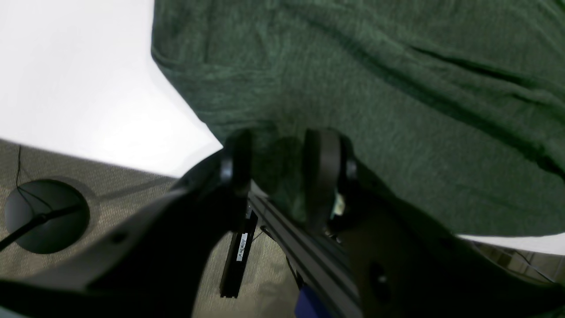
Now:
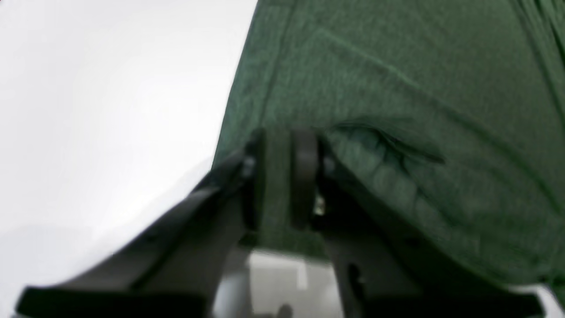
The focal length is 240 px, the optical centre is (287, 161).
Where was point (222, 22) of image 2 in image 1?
out of view
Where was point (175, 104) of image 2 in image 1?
out of view
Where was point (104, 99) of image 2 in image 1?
out of view
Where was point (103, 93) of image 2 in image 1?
out of view
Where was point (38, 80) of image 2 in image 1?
out of view
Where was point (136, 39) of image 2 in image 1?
out of view
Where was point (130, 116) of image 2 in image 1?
out of view
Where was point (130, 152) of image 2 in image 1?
out of view
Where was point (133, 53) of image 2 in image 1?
out of view
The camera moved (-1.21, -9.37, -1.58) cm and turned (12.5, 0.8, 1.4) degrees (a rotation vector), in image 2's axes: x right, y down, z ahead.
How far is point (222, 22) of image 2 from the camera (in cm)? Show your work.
In image 1: out of view, so can't triangulate
Depth ≈ 14.7 cm
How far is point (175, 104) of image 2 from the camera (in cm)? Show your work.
In image 1: out of view, so can't triangulate
Depth ≈ 13.2 cm
